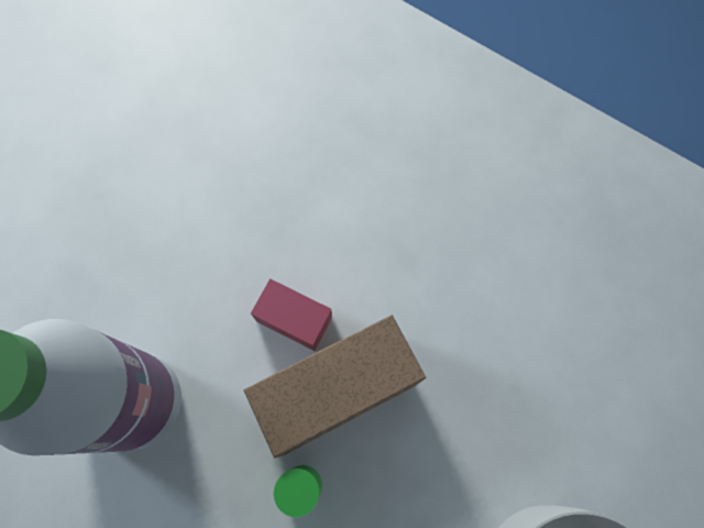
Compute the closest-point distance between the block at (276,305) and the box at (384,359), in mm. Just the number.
8
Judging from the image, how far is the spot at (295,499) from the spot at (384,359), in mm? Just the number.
78
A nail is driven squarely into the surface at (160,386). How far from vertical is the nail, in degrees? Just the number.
90
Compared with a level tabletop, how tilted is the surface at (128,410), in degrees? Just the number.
90
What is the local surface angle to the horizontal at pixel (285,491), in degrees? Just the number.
0
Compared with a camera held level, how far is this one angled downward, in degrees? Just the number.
73
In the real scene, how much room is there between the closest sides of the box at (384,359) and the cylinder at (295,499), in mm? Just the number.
8
